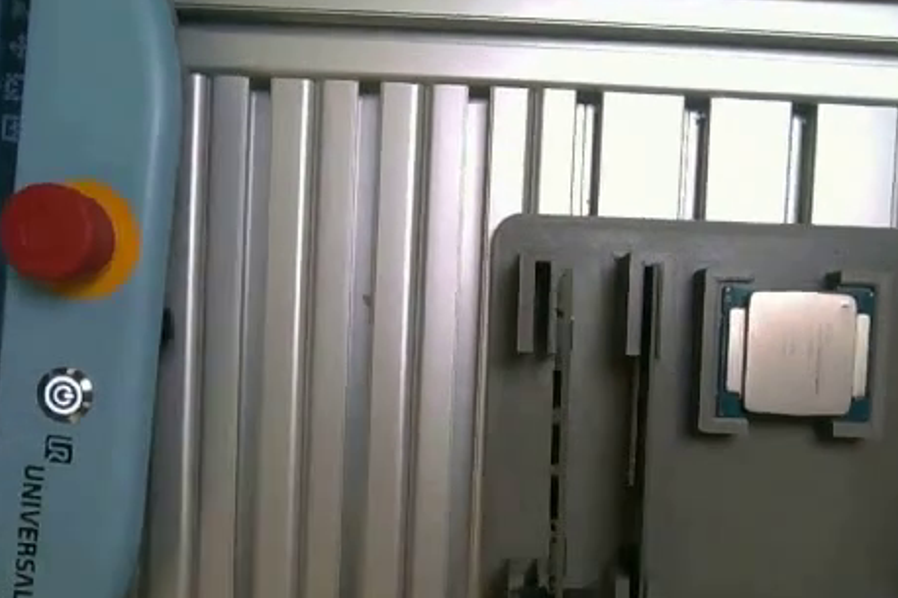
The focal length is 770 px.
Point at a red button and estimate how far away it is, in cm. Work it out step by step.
Position in the image: (53, 230)
Endpoints: (57, 185), (57, 281)
Size in the image = 281 − 185 = 96 px
True size ≈ 2.8 cm
Distance = focal length × true size / size in the image = 770 × 2.8 / 96 = 22.5 cm
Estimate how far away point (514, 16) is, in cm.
27.9
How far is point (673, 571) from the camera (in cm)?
28.1
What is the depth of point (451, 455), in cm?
28.7
